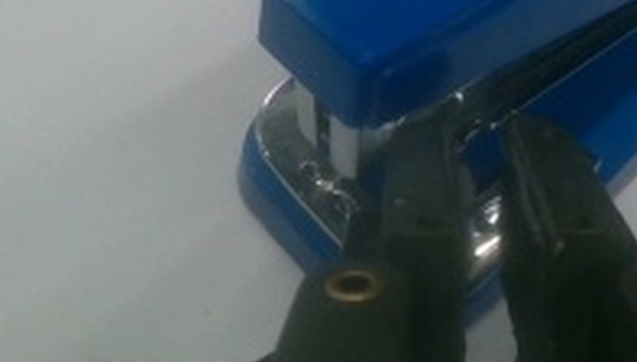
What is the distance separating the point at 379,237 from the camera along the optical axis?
3.07 inches

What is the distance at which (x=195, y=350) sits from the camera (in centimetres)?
12.7

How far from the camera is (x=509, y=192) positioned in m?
0.09

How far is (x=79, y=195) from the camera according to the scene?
0.478 ft

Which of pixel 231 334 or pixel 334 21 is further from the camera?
pixel 231 334

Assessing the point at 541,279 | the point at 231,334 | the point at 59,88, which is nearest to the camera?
the point at 541,279

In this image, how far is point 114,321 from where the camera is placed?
0.430 feet

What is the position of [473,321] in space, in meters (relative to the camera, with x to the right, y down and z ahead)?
(0.026, 0.024, 0.117)

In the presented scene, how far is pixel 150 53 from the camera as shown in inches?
6.51

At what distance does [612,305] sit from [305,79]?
1.65 inches

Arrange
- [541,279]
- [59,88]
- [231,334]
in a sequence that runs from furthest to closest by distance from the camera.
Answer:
[59,88] > [231,334] > [541,279]

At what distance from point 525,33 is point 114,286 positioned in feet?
0.28

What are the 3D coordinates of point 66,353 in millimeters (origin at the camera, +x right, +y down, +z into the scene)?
(-42, 29, 128)

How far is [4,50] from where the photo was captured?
0.17 meters

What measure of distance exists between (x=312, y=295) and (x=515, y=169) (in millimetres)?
35

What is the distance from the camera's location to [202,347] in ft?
0.42

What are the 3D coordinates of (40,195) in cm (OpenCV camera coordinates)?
(-5.4, 0.3, 14.6)

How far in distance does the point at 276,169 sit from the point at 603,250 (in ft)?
0.22

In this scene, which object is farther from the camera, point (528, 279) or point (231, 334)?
point (231, 334)

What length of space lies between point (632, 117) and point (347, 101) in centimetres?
7.6

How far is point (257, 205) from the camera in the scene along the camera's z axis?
0.451ft

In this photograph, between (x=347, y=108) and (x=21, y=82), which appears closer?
(x=347, y=108)

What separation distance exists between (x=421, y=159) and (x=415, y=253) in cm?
1.8
